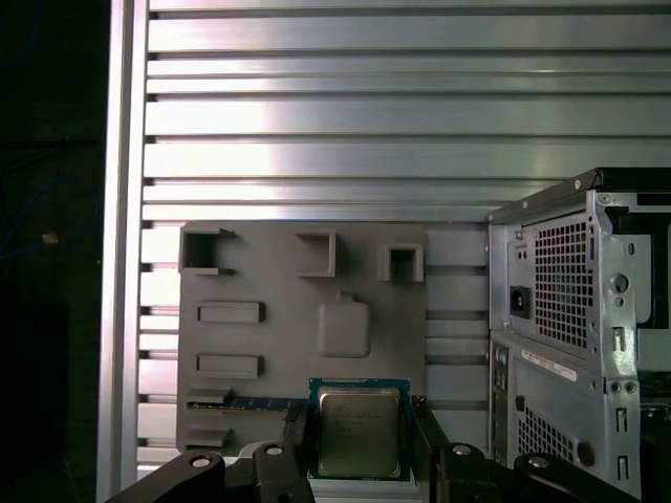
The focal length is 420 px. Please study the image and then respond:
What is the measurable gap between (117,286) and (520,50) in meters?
0.43

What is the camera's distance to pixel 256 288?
0.37 meters

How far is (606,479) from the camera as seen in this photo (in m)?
0.19

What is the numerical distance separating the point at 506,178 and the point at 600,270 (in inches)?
7.54

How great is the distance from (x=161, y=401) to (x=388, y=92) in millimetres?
351

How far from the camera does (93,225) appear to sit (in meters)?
1.25

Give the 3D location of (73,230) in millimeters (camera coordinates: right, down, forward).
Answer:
(-798, -81, 1252)

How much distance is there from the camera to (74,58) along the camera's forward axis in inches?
50.35

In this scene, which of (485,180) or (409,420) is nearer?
(409,420)

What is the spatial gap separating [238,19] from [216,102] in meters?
0.08

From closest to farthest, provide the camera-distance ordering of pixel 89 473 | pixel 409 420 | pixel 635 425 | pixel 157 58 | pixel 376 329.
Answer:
pixel 409 420, pixel 635 425, pixel 376 329, pixel 157 58, pixel 89 473

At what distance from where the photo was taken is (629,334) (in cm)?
19.6

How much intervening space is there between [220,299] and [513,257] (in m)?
0.26

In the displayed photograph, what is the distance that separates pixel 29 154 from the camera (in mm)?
1256

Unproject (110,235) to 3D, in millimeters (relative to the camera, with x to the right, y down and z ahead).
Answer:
(-208, -20, 381)

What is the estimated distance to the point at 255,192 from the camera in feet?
1.25

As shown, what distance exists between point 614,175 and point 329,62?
270mm

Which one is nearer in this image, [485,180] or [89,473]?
[485,180]

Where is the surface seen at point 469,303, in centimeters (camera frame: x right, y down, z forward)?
(11.8, 4.2, 36.8)

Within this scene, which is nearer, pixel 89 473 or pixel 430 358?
pixel 430 358

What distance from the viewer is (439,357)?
0.37 m

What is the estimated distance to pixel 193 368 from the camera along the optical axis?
35.7 centimetres

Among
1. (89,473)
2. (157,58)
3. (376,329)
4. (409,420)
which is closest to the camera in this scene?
(409,420)
